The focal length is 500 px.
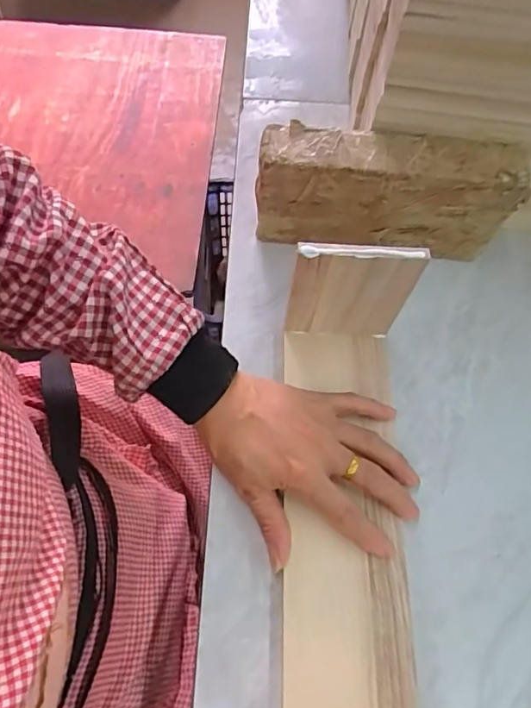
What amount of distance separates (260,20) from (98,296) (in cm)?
48.8

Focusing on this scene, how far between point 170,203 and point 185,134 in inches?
6.19

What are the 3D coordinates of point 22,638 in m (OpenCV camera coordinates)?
(-0.090, 0.105, 0.180)

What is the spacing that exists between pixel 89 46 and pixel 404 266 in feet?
2.951

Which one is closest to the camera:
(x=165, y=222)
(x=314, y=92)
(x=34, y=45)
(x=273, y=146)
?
(x=273, y=146)

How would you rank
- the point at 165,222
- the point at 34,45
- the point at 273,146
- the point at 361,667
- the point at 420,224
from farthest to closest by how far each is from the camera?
the point at 34,45
the point at 165,222
the point at 420,224
the point at 273,146
the point at 361,667

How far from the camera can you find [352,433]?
0.364 metres

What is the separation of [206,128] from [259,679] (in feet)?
2.676

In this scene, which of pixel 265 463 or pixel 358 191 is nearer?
pixel 265 463

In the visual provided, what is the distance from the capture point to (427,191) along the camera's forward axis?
0.395 metres

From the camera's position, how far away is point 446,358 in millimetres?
433

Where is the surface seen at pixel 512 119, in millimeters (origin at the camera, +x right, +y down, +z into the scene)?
(180, -171, 373)

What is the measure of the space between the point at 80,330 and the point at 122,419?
16.1 cm

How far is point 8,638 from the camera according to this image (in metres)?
0.178

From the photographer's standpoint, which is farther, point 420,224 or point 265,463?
point 420,224

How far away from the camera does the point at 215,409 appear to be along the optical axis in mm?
349

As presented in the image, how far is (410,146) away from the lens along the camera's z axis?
1.293 feet

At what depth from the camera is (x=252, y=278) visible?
0.464m

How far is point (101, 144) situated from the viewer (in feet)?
2.755

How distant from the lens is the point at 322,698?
12.61 inches

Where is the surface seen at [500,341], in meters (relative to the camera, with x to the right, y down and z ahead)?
(0.205, -0.010, 0.444)

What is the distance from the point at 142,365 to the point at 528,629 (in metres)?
0.318

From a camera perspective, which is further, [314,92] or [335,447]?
[314,92]
